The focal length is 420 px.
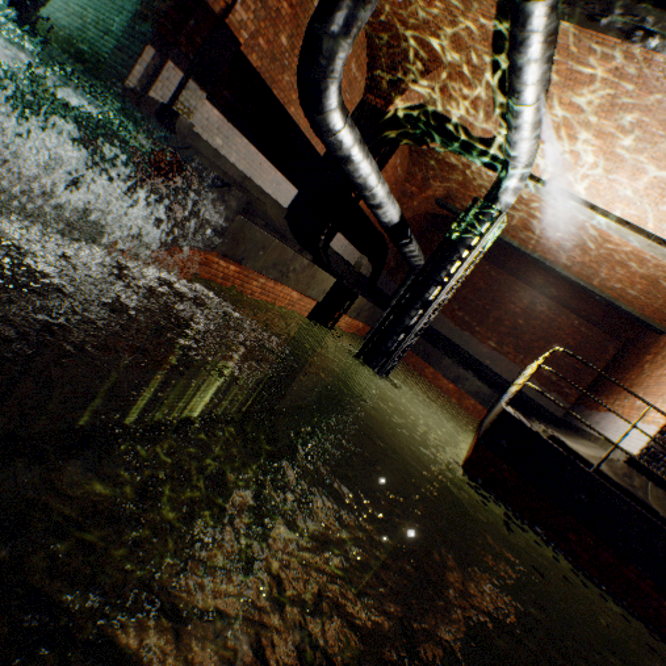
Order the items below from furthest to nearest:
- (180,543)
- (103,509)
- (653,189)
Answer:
(653,189) > (180,543) > (103,509)

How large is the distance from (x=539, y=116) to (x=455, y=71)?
2.26 metres

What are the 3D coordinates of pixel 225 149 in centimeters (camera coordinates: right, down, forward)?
(-217, -368, 830)

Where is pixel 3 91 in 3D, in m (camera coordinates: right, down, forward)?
(-3.30, -2.41, 4.08)

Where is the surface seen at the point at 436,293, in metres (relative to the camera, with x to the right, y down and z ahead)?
(2.32, -0.90, 9.53)

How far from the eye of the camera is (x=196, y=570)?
6.84 meters

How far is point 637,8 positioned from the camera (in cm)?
452

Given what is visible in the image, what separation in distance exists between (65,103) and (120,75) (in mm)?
1234

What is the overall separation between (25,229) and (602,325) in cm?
1856

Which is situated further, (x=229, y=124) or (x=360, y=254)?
(x=360, y=254)

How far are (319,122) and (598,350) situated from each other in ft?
52.3

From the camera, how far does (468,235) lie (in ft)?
31.0

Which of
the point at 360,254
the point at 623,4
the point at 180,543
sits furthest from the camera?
the point at 360,254

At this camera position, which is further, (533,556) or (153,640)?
(533,556)

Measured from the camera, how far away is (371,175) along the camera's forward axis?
25.5ft

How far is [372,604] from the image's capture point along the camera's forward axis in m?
7.28

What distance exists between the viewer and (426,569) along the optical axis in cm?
704

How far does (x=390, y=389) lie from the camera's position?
17.7m

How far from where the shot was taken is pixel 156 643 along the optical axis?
5.59m

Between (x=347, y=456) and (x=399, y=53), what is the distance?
12458 mm

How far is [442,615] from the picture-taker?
6879mm

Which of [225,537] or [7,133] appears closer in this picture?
[7,133]

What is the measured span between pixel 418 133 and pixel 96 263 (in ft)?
29.3
